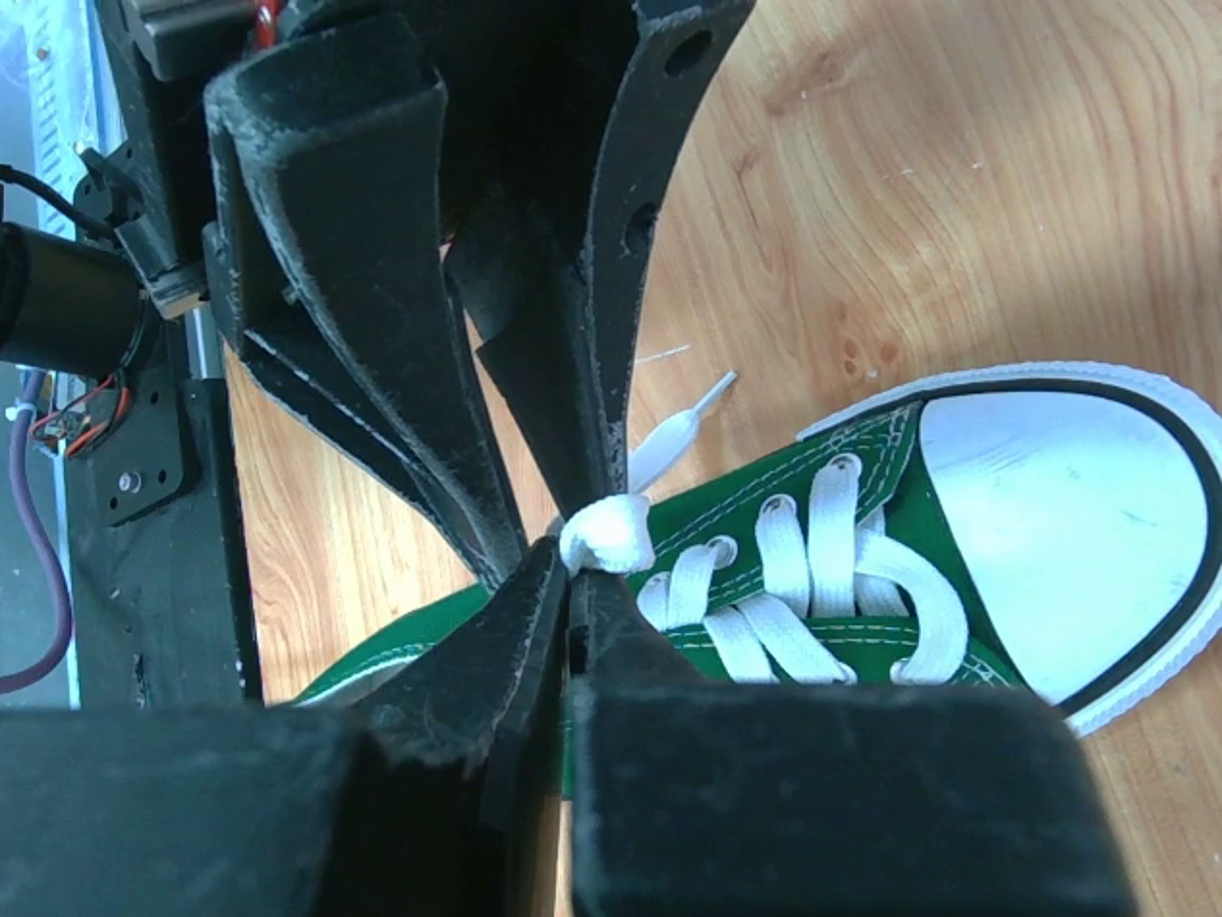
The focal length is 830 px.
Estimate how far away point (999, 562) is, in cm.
17.6
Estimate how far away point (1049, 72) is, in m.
0.221
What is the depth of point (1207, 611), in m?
0.164
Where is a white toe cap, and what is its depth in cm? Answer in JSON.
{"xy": [1068, 481], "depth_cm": 17.0}
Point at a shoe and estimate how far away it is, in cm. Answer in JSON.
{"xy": [1016, 539], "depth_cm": 17.4}
